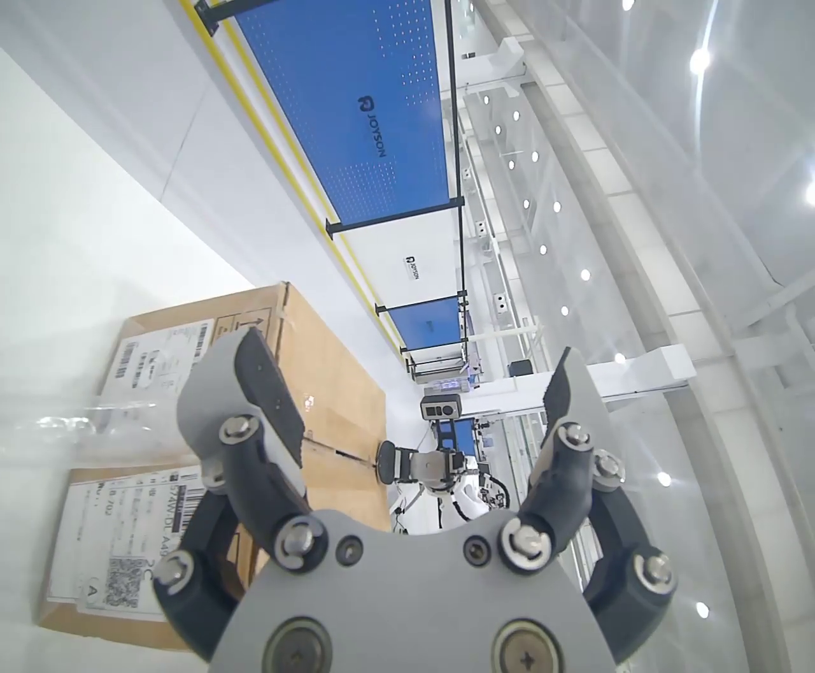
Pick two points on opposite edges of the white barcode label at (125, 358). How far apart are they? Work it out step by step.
Physical size ≈ 3.3 cm
Opposite edges: (118, 378), (132, 341)
Size in pixels = √((132 - 118)² + (378 - 341)²) = 40 px
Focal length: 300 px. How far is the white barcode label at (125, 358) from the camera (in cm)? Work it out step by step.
Depth = focal length × physical size / size in pixels = 300 × 3.3 / 40 = 24.8 cm
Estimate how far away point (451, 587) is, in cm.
5.5
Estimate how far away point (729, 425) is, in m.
3.891
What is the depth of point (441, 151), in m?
2.037
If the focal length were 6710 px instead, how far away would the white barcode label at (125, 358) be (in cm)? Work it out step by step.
Depth = focal length × physical size / size in pixels = 6710 × 3.3 / 40 = 553.6 cm
